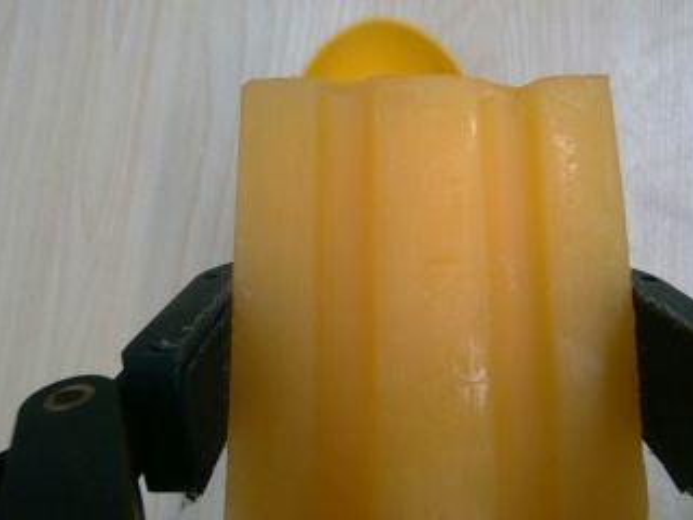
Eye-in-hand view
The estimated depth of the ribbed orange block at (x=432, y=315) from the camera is 7.4 cm.
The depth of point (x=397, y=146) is 7.8 cm.
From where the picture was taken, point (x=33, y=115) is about 25.6 cm away.
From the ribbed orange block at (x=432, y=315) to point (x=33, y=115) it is 26.7 cm.
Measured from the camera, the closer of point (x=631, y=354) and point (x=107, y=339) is point (x=631, y=354).
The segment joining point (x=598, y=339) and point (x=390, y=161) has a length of 4.5 cm.
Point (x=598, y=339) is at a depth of 7.3 cm.
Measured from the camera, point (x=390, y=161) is 7.8 cm away.
